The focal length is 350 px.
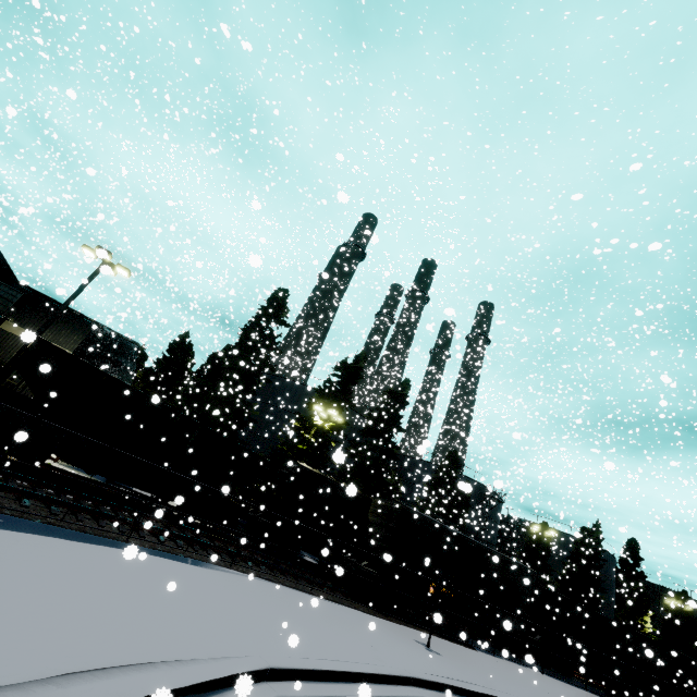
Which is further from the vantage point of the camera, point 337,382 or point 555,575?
point 555,575

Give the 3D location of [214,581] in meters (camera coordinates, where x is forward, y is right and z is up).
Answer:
(9.91, -3.82, -6.61)

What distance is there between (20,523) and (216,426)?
1903 cm

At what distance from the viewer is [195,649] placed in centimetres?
569

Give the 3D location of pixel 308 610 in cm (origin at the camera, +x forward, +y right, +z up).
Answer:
(1128, -129, -848)

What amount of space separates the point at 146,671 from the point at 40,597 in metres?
2.18

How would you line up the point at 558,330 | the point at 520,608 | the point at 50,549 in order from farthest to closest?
the point at 520,608 → the point at 558,330 → the point at 50,549

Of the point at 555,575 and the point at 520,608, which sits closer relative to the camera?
the point at 520,608

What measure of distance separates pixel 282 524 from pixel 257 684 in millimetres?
14289

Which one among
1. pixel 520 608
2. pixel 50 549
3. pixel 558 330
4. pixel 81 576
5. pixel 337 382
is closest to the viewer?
pixel 81 576

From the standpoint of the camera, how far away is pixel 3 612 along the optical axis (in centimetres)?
448

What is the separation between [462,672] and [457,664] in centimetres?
93

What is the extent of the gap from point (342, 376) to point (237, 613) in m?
21.6

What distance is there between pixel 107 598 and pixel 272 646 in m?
3.38

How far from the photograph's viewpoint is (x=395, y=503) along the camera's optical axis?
1931cm

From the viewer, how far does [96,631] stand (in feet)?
16.3

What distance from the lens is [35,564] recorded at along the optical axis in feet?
20.2

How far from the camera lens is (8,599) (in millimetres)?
4801

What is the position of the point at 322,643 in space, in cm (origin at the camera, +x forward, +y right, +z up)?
(876, -64, -740)

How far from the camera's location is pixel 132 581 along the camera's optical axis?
7.32m

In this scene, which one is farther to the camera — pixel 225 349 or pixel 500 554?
pixel 225 349

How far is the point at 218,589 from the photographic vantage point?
30.4 feet

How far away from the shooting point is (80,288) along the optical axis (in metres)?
17.6
